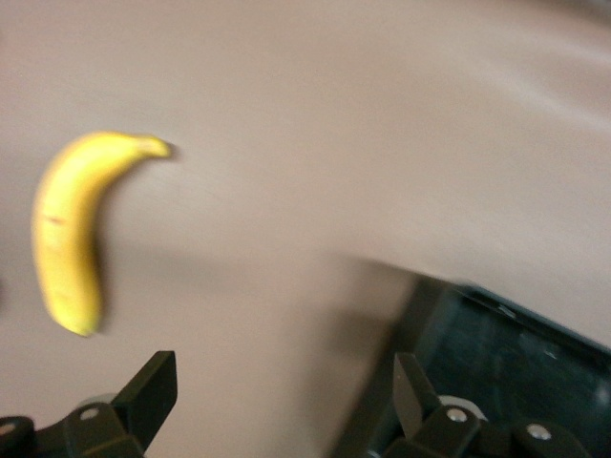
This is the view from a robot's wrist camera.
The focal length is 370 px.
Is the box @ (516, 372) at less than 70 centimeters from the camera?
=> yes
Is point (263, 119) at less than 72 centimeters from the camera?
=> yes
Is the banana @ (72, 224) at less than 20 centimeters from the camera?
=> no
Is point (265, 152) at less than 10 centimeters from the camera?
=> no
